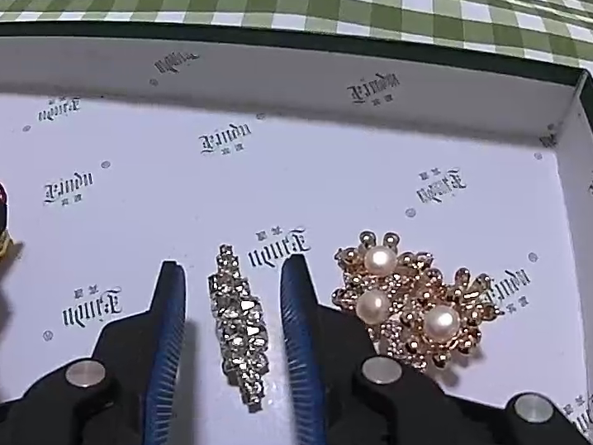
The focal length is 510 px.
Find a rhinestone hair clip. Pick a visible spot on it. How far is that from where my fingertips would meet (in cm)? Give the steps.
Where the fingertips would meet: at (233, 292), depth ~ 12.9 cm
Rhinestone hair clip: at (239, 333), depth ~ 13.3 cm
Ahead = object depth - fingertip depth = 13.3 - 12.9 = 0.4 cm
Right of the fingertips ~ 0.2 cm
Down from the fingertips ~ 1.3 cm
Total distance = sqrt(ahead**2 + right**2 + down**2) = sqrt(0.4**2 + 0.2**2 + 1.3**2) = 1.4 cm
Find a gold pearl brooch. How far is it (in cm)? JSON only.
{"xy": [411, 312], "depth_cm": 12.1}
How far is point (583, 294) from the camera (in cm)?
12.3
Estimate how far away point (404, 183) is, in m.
0.161
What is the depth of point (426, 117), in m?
0.171
